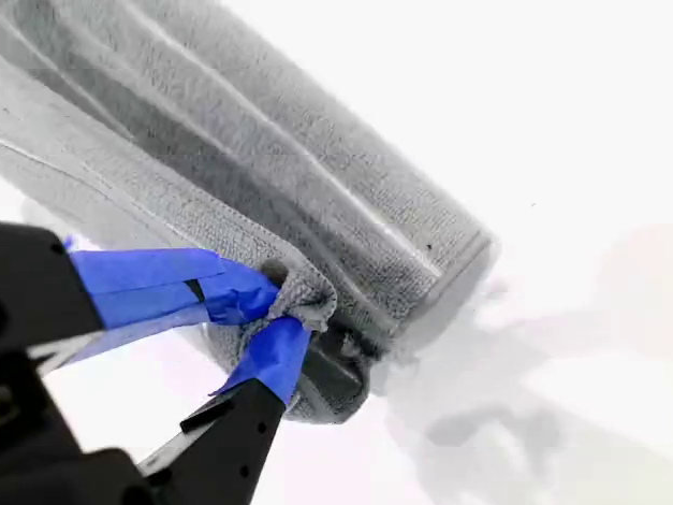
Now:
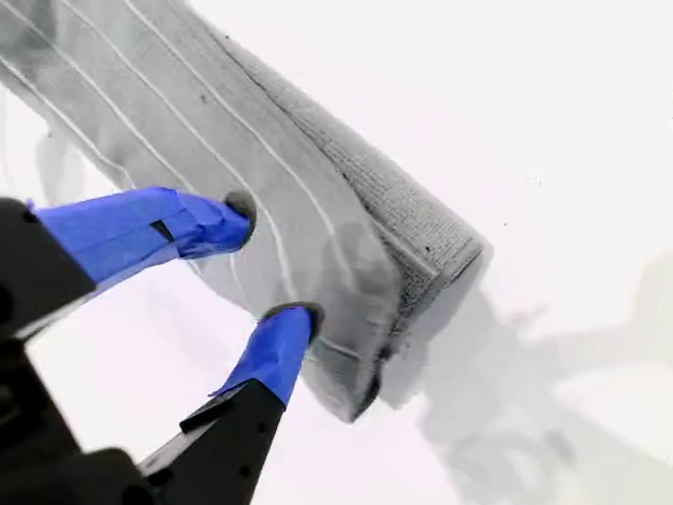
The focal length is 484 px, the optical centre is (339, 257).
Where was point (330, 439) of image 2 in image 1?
[333, 447]
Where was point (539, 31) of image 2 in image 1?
out of view
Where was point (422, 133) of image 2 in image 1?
[441, 107]
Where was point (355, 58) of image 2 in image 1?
[363, 21]
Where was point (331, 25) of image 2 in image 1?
out of view
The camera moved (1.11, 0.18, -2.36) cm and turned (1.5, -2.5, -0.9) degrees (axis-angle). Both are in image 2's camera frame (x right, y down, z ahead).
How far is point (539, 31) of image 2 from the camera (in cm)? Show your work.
In image 1: out of view, so can't triangulate
Depth by eye ≈ 16.6 cm
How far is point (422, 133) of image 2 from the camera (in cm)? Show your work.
In image 1: (441, 107)
Lens distortion: small
With the camera's turn undone = (441, 107) rotated by (-1.5, 2.5, 0.9) degrees = (465, 121)
Disparity in x = 465 - 422 = 43 px
Pixels from centre = 465 - 339 = 126 px
Depth = (focal length * move right - pixels from centre * move ahead) / disparity = (484 * 1.11 - 126 * (-2.36)) / 43 = (537.24 - (-297.36)) / 43 = 834.6 / 43 = 19.4 cm
